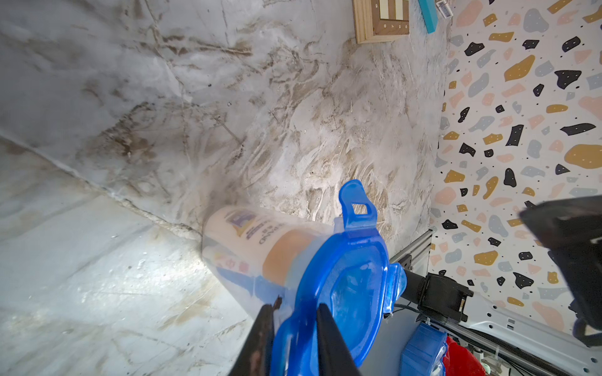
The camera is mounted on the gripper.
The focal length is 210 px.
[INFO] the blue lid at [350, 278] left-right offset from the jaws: right 1.1 in
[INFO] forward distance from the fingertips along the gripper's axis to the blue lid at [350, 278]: 0.9 in
